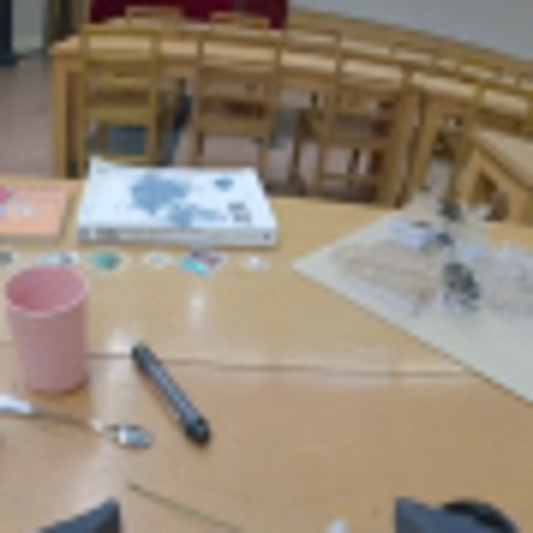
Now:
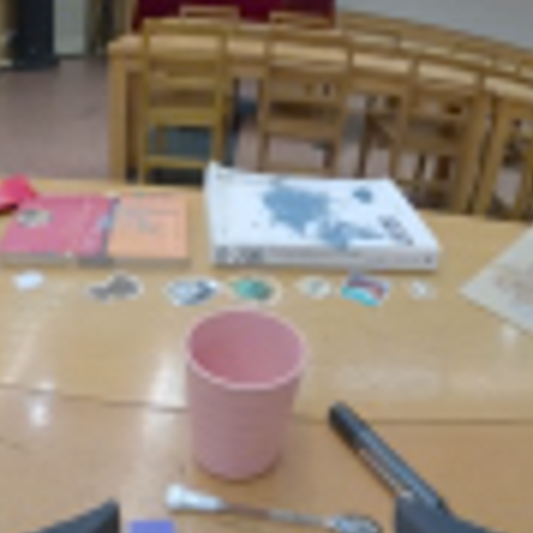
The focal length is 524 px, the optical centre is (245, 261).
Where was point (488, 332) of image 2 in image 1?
[308, 299]
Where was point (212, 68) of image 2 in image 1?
[147, 68]
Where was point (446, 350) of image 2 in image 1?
[259, 311]
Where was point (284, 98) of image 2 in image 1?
[226, 97]
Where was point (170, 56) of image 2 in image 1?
[107, 57]
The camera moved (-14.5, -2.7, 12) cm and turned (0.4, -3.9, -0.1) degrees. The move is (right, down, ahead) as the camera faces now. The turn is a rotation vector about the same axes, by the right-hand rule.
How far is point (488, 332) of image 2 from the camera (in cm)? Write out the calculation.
In image 1: (308, 299)
Lens distortion: too large to triangulate
Depth ≈ 53.5 cm
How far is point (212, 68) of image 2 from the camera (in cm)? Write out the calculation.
In image 1: (147, 68)
Lens distortion: too large to triangulate
Depth ≈ 216.3 cm
